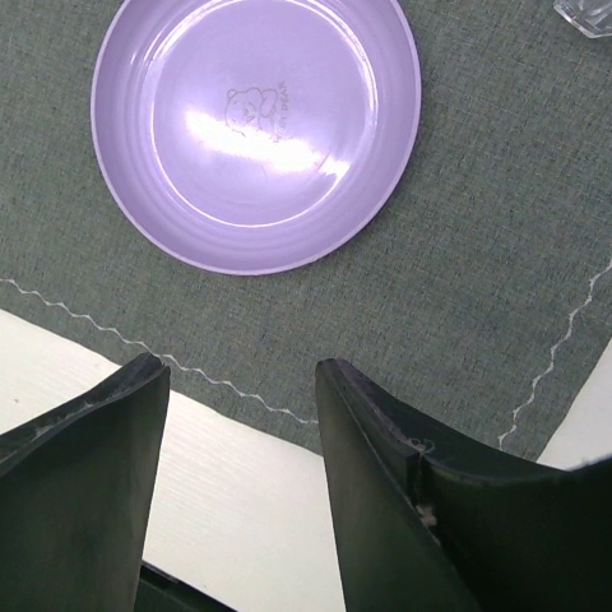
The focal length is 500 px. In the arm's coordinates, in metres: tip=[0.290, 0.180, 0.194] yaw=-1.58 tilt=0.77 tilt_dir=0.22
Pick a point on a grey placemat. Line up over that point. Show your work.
Grey placemat: pixel (482, 296)
Spot straight below the gripper: (303, 295)
Offset right in the image ≈ 0.109 m
Offset up in the image ≈ 0.003 m
Image right, in the arm's axes = (cos(yaw), sin(yaw)) = (cos(-1.58), sin(-1.58)) = (-0.009, -1.000)
Image up, in the arm's axes = (-sin(yaw), cos(yaw)) = (1.000, -0.009)
Move = offset right * image right + offset up * image up = 0.109 * (-0.009, -1.000) + 0.003 * (1.000, -0.009) = (0.002, -0.109) m
New position = tip + move = (0.290, 0.180) + (0.002, -0.109) = (0.292, 0.071) m
Length of the move = sqrt(0.002^2 + (-0.109)^2) = 0.109 m
Lined up before moving (within 0.02 m)? 0.109 >= 0.02, so no
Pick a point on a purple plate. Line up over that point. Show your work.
Purple plate: pixel (255, 121)
Spot straight below the gripper: (303, 295)
Offset right in the image ≈ -0.033 m
Offset up in the image ≈ 0.111 m
Image right, in the arm's axes = (cos(yaw), sin(yaw)) = (cos(-1.58), sin(-1.58)) = (-0.009, -1.000)
Image up, in the arm's axes = (-sin(yaw), cos(yaw)) = (1.000, -0.009)
Move = offset right * image right + offset up * image up = -0.033 * (-0.009, -1.000) + 0.111 * (1.000, -0.009) = (0.111, 0.032) m
New position = tip + move = (0.290, 0.180) + (0.111, 0.032) = (0.401, 0.212) m
Length of the move = sqrt(0.111^2 + 0.032^2) = 0.116 m
Lined up before moving (within 0.02 m)? 0.116 >= 0.02, so no
